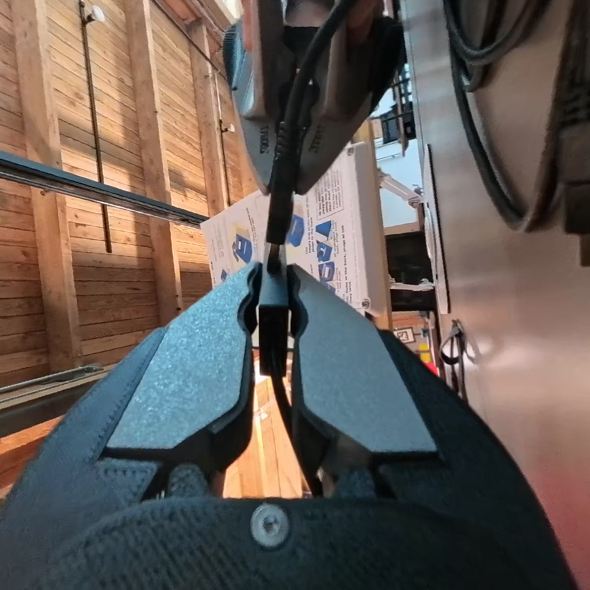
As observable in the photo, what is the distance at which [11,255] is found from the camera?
2.264m

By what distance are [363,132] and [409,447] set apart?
0.431m

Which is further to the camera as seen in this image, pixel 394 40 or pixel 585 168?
pixel 394 40

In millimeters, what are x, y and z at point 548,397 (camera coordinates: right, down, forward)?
(86, 35, 119)

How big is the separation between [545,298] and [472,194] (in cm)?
11.6

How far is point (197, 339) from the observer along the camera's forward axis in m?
0.088

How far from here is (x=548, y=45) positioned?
88 mm

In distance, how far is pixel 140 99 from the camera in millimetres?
3600

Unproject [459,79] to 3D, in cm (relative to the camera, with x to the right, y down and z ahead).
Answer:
(8.4, -11.2, 17.8)

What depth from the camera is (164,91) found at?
13.524 ft

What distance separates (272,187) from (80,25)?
4.403m

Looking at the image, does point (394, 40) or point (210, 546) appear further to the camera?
point (394, 40)

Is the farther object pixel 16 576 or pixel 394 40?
pixel 394 40

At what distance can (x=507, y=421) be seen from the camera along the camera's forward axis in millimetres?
187

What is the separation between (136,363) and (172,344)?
0.033 feet

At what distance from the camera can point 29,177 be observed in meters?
2.064

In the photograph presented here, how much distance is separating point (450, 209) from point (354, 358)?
0.280 meters

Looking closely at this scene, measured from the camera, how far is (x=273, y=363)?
0.385 ft

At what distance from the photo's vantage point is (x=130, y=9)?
360.2 cm

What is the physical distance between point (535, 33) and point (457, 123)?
14.6 centimetres

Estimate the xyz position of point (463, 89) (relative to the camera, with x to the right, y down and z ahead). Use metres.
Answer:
(0.083, -0.103, 0.171)
